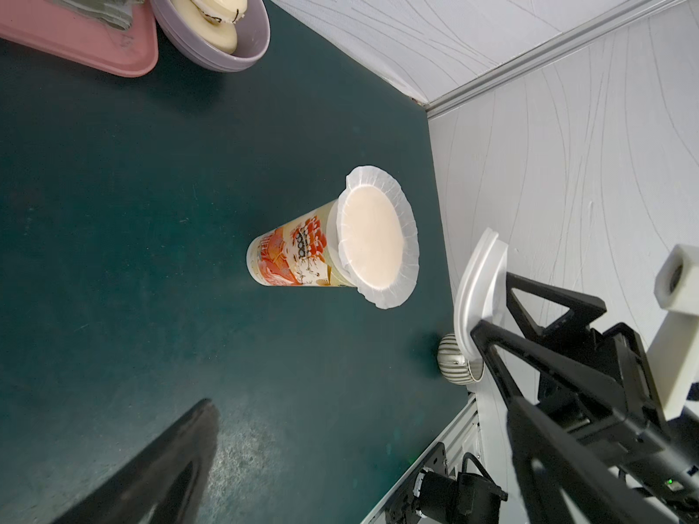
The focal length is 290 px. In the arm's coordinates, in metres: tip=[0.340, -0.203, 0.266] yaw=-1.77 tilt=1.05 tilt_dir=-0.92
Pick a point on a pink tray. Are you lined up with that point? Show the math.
Pink tray: pixel (32, 22)
Where the gripper would land if lowered vertically: (143, 366)
Gap right in the picture ≈ -0.111 m
Gap up in the picture ≈ 0.244 m
Picture right, in the arm's axes = (cos(yaw), sin(yaw)) = (cos(-1.77), sin(-1.77)) = (-0.198, -0.980)
Picture up, in the arm's axes = (-sin(yaw), cos(yaw)) = (0.980, -0.198)
Move = gap right * picture right + gap up * picture up = -0.111 * (-0.198, -0.980) + 0.244 * (0.980, -0.198) = (0.261, 0.060) m
New position = tip + move = (0.340, -0.203) + (0.261, 0.060) = (0.601, -0.143) m
Distance to move = sqrt(0.261^2 + 0.060^2) = 0.268 m
Lined up (within 0.02 m)? 0.268 >= 0.02, so no
